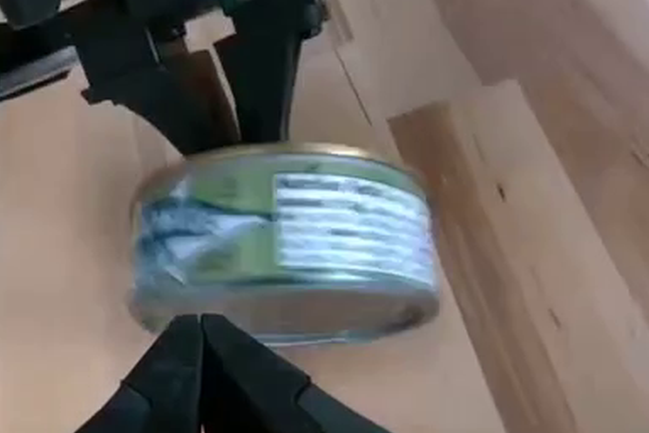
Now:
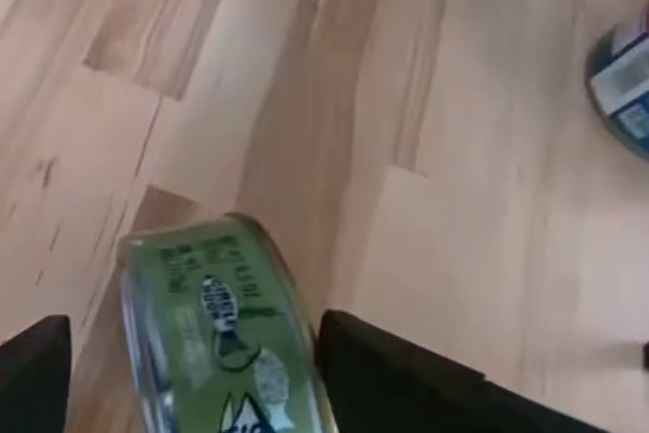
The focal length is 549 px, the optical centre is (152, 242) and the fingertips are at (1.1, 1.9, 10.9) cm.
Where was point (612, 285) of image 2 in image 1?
out of view
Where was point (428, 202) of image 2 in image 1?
out of view
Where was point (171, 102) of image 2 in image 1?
[347, 48]
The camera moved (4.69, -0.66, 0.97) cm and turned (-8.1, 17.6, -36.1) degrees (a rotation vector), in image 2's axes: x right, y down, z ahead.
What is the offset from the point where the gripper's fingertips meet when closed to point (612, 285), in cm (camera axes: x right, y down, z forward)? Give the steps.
Match in image 1: out of view, so can't triangulate
Depth by eye ≈ 22.2 cm
Right of the camera ≈ 18.9 cm
Down from the camera ≈ 1.8 cm
Offset = (right, down, depth) − fingertips = (18.9, 1.8, 22.2) − (1.1, 1.9, 10.9) = (17.8, -0.1, 11.3) cm
Would the fingertips close on that exact spot? no
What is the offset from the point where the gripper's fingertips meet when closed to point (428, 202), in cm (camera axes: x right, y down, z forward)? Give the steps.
Match in image 1: out of view, so can't triangulate
Depth by eye ≈ 22.5 cm
Right of the camera = (x − centre x) × depth / focal length = (428 − 152) × 22.5 / 549 = 11.3 cm
Down from the camera = (y − centre y) × depth / focal length = (202 − 242) × 22.5 / 549 = -1.6 cm
Offset = (right, down, depth) − fingertips = (11.3, -1.6, 22.5) − (1.1, 1.9, 10.9) = (10.2, -3.5, 11.6) cm
Would the fingertips close on that exact spot? no
